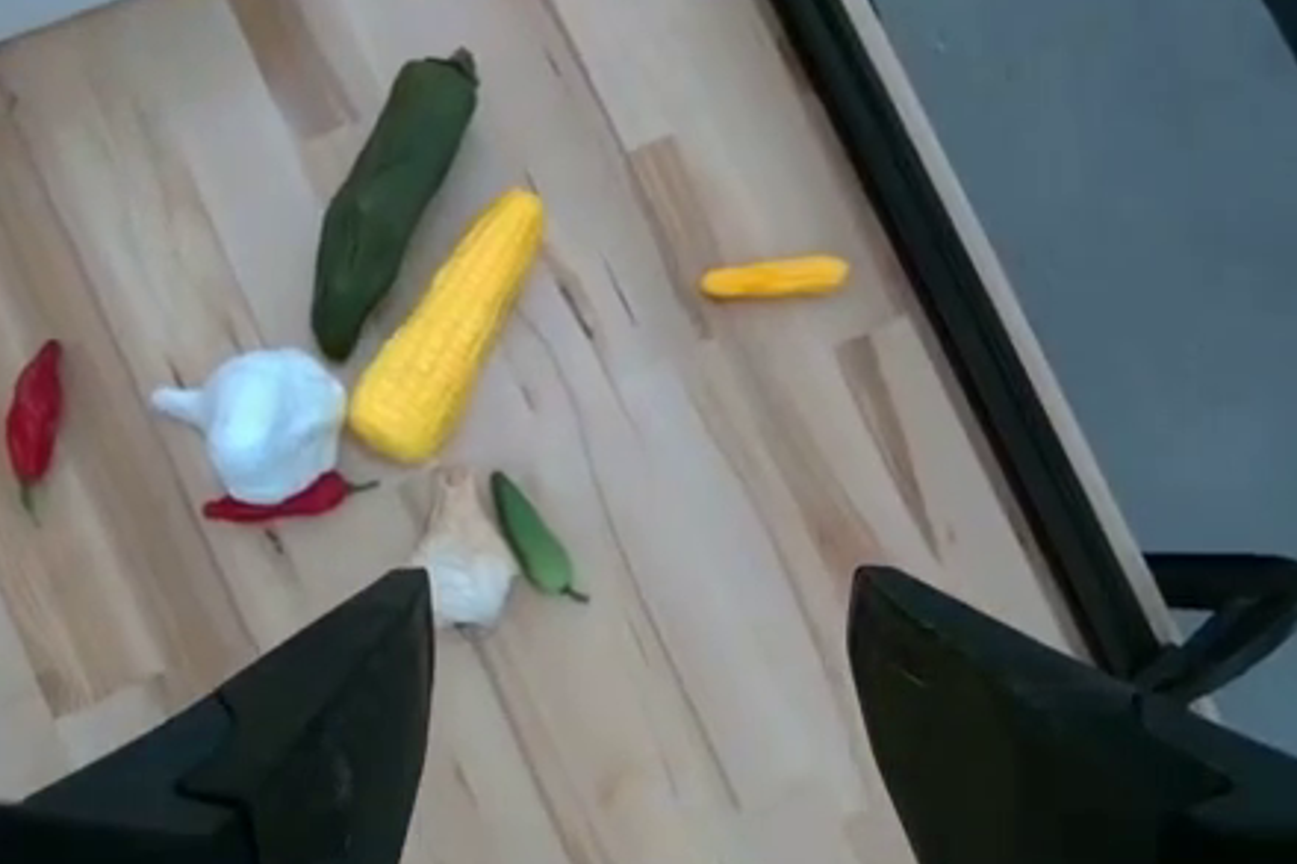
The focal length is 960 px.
Give an estimate of the overall length of the dark green cucumber. Tell me briefly.

Roughly 12.9 centimetres.

Can the hand, opened 5 centimetres, get around the dark green cucumber? True or false?

true

Width of the white garlic at (275,423) please. Tell me briefly.

Something like 5.6 centimetres.

What's the distance from my viewpoint to the yellow corn cob? Tell me briefly.

Maybe 36.7 centimetres.

Depth of the smaller garlic at (464,579) from the viewer? Answer in a sentence.

It's roughly 35.5 centimetres from the lens.

